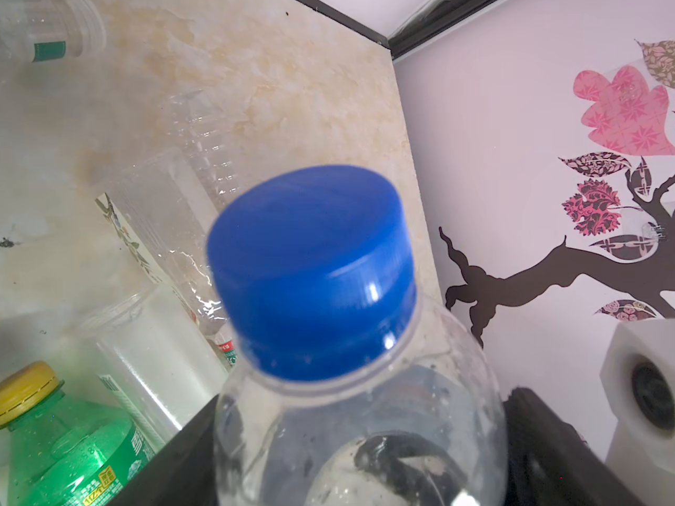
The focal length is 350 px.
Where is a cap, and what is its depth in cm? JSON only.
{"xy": [23, 389], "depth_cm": 19.7}
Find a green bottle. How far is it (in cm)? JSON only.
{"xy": [79, 448], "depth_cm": 20.3}
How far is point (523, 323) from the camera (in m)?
0.66
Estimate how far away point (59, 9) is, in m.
0.24
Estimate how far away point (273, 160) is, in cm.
42.0
